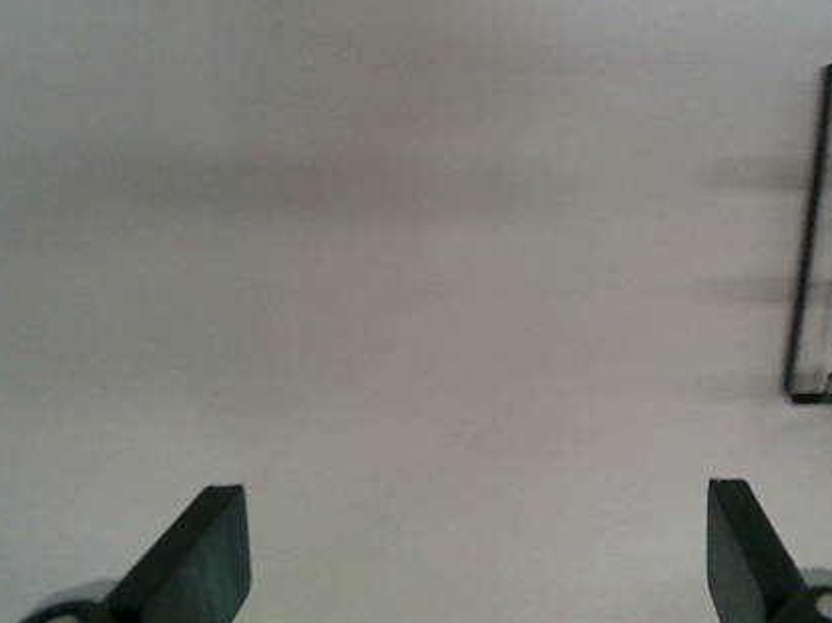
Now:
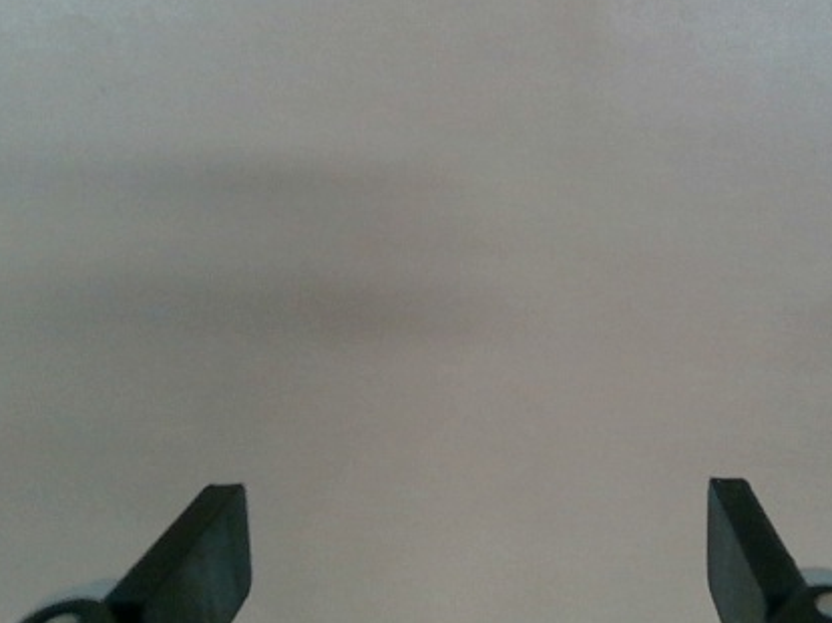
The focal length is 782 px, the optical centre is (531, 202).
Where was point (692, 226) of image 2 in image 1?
[357, 141]
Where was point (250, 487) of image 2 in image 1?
out of view
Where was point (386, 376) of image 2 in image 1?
[30, 310]
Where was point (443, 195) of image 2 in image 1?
[54, 107]
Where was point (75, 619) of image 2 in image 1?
on the gripper
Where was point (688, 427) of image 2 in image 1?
[378, 359]
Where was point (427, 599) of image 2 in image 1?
[122, 531]
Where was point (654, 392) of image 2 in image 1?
[335, 324]
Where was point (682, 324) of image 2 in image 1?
[358, 251]
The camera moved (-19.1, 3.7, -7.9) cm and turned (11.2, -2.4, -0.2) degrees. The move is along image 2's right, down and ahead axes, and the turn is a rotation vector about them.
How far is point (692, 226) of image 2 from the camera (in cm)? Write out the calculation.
Same point in image 1: (357, 141)
Lens distortion: small
With the camera's turn undone = (357, 141) rotated by (-11.2, 2.4, 0.2) degrees = (391, 294)
Shift in x = 391 - 692 = -301 px
Pixels from centre = 391 - 531 = -140 px
Depth = (focal length * move right - pixels from centre * move ahead) / shift = (782 * (-19.1) - (-140) * (-7.9)) / (-301) = (-14936.2 - 1106) / (-301) = -16042.2 / (-301) = 53.3 cm
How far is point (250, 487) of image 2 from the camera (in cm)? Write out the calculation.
Same point in image 1: out of view, so can't triangulate
Depth: about 57.0 cm
